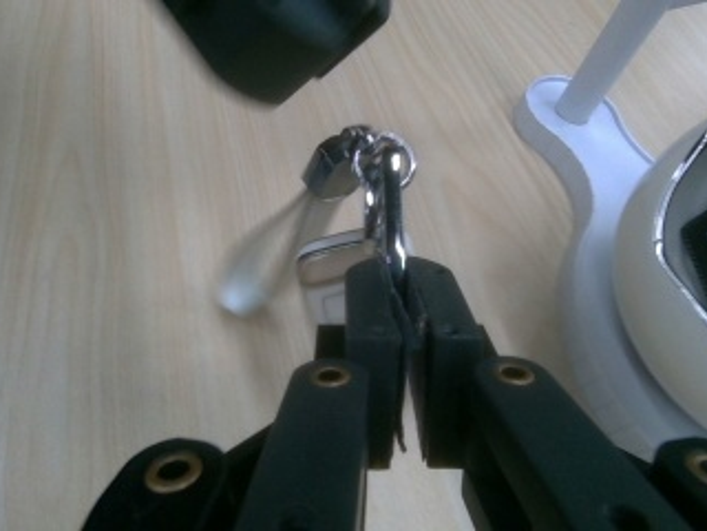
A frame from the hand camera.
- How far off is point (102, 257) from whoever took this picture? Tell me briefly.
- Roughly 0.194 m.
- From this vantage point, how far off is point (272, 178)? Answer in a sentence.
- It's roughly 0.229 m from the lens.
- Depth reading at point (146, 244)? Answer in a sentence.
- The camera is 0.200 m from point (146, 244).
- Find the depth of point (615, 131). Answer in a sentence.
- I'd estimate 0.268 m.
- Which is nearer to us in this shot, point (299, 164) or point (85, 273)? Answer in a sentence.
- It looks like point (85, 273) is nearer.
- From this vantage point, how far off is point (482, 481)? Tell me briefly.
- Roughly 0.071 m.
